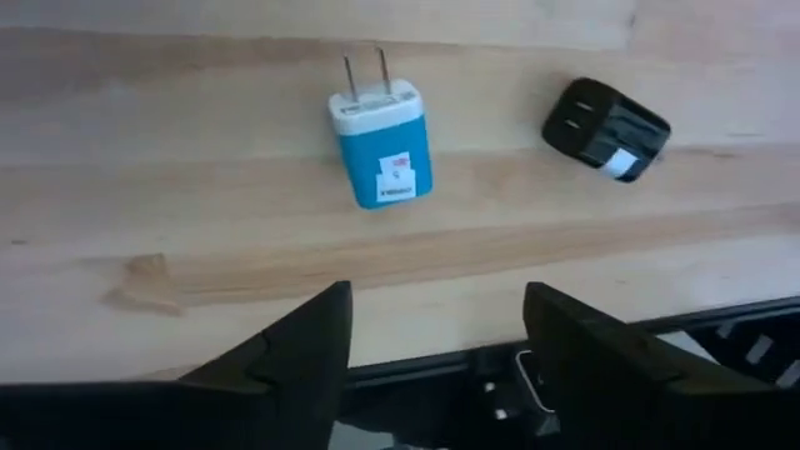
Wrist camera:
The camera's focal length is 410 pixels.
Suppose the image were accidentally flipped horizontally. Would the small blue-and-white plug cube at pixel (380,148) then show up to the right or left of the black plug cube at pixel (605,113)?
=> Right.
If this photo were mirrored top-to-bottom, would the black plug cube at pixel (605,113) appear on the left or right of the small blue-and-white plug cube at pixel (380,148)?
=> Right.
